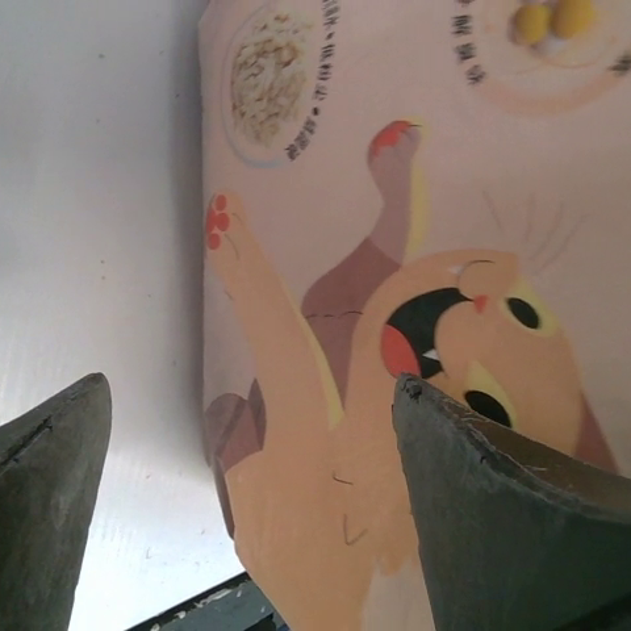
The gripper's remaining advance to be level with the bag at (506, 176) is 0.7 cm.
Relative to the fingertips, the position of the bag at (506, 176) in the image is higher.
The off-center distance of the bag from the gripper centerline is 4.9 cm right.
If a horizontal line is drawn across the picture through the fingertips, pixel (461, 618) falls below it.
